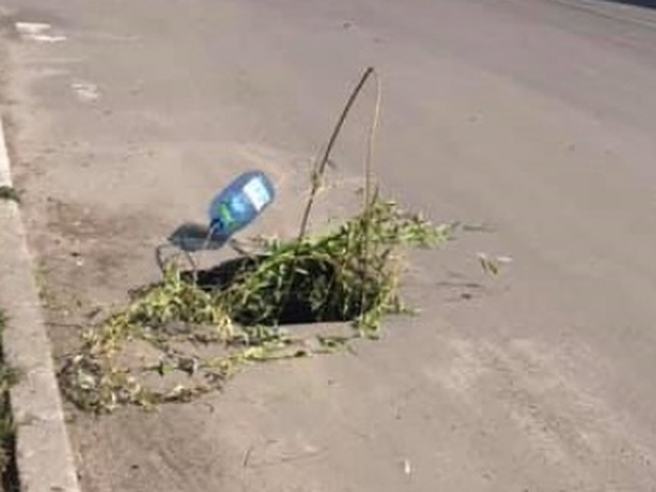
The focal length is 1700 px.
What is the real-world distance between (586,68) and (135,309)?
9.02m

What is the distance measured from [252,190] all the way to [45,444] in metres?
2.67

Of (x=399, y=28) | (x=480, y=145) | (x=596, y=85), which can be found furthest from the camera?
(x=399, y=28)

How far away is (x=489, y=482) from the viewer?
5370 mm

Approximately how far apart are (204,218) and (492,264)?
1.69 meters

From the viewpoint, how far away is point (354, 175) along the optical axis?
10152mm

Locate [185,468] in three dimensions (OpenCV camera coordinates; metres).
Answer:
(-0.46, 0.71, 5.46)

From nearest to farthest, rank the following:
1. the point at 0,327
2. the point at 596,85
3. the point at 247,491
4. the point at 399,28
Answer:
1. the point at 247,491
2. the point at 0,327
3. the point at 596,85
4. the point at 399,28

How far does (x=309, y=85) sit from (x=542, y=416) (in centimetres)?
777

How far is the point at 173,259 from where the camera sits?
7999mm

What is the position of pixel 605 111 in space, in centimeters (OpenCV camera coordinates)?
(208, -101, 1267)

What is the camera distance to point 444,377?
6.42 m

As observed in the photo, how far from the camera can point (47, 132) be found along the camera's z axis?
1121 cm

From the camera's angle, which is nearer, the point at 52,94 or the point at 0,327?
the point at 0,327

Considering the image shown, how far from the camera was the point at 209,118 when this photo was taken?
39.0ft

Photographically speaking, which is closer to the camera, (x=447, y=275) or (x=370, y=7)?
(x=447, y=275)

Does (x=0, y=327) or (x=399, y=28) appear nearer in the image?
(x=0, y=327)

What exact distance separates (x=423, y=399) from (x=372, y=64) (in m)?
8.78

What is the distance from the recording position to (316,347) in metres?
6.77

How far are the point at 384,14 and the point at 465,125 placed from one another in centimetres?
745

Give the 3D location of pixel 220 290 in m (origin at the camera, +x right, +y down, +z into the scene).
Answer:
(-0.45, 0.19, 7.21)

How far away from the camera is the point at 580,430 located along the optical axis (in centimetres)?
584

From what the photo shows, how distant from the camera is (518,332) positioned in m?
7.00
